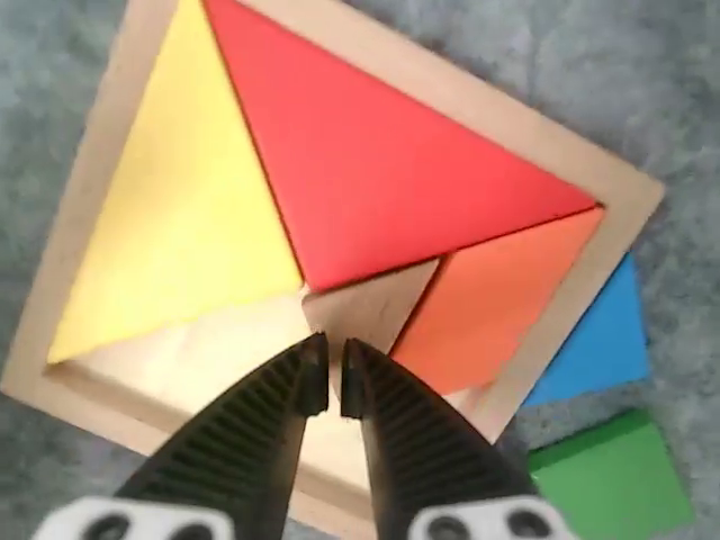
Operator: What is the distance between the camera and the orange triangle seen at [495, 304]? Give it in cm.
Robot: around 12.1 centimetres
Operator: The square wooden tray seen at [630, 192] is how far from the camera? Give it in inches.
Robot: around 4.5 inches
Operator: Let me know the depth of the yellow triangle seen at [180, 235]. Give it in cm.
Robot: around 11.8 centimetres
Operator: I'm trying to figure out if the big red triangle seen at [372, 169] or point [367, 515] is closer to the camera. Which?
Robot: the big red triangle seen at [372, 169]
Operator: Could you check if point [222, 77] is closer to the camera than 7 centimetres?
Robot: no
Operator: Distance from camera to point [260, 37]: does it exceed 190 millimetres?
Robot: no
